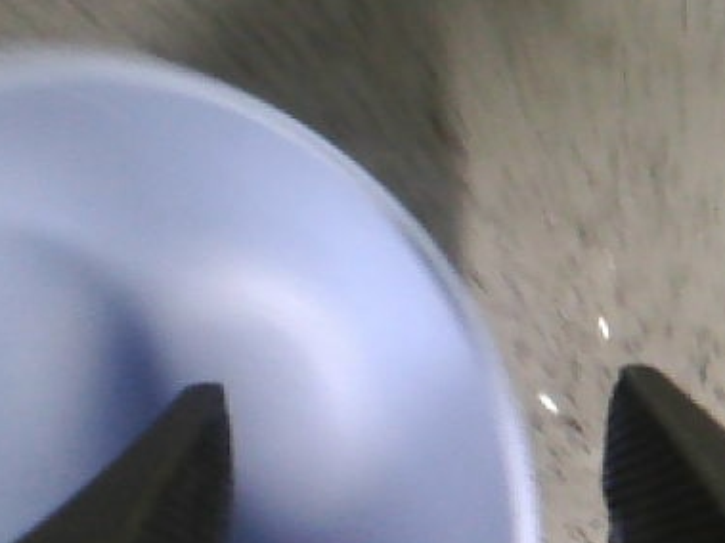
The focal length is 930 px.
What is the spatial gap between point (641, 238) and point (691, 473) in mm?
125

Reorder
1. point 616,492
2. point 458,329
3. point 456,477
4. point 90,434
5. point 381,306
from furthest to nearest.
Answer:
point 90,434 → point 381,306 → point 456,477 → point 458,329 → point 616,492

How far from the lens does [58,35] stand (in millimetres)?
233

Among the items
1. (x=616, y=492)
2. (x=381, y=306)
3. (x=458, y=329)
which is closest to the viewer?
(x=616, y=492)

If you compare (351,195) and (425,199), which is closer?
(351,195)

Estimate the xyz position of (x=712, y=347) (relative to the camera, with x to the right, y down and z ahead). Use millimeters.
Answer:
(77, 17, 204)

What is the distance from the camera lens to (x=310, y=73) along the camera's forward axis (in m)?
0.22

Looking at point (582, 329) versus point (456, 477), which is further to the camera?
point (582, 329)

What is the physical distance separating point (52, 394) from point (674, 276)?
0.459ft

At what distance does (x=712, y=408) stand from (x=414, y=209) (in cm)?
7.9

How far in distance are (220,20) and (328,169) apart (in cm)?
8.8

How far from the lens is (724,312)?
0.666 feet

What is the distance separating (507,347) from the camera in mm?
213

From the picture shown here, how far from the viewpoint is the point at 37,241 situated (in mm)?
206

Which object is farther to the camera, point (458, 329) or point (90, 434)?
point (90, 434)

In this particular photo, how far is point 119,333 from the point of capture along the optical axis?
0.22 metres

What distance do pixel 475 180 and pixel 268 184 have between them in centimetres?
5.2

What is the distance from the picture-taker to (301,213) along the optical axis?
189 millimetres

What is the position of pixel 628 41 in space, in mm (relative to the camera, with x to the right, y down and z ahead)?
(60, -52, 204)

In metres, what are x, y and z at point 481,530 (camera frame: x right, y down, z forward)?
(0.021, 0.045, 0.167)

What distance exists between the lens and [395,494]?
19.8cm

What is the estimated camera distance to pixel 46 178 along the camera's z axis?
0.629ft

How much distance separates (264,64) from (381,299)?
0.07 metres
